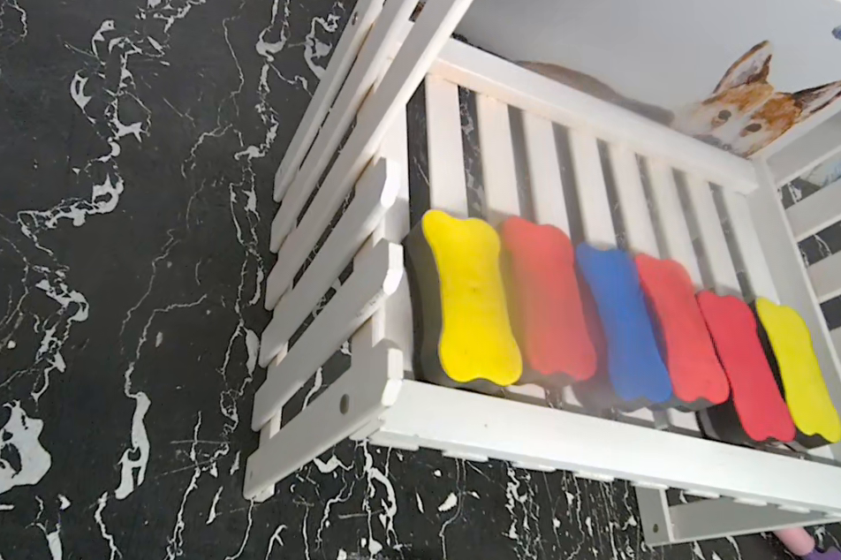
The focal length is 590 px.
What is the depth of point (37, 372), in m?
0.307
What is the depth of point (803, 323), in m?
0.319
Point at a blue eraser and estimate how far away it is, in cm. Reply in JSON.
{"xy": [636, 369], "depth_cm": 25.2}
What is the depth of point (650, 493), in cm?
41.2
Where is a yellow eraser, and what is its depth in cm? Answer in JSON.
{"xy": [813, 413], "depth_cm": 28.9}
